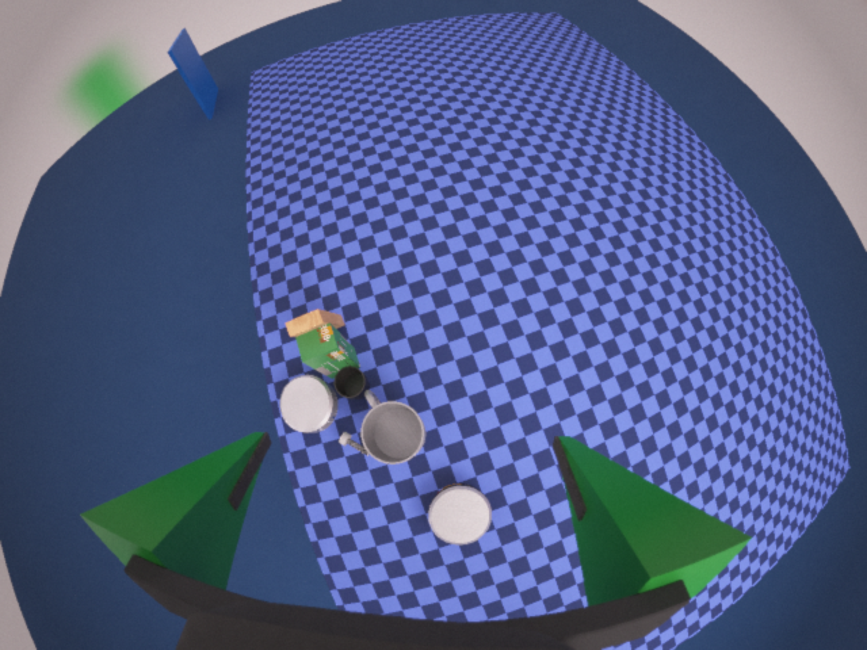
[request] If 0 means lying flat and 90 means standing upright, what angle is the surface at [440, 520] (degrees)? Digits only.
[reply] 1
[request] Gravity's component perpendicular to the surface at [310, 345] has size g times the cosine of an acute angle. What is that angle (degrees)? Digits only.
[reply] 0
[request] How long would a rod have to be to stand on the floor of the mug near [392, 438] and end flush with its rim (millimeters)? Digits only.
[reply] 63
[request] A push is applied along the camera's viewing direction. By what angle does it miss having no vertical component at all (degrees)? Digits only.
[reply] 71
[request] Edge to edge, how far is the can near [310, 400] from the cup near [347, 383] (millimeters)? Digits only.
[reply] 11
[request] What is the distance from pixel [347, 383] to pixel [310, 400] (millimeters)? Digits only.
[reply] 62
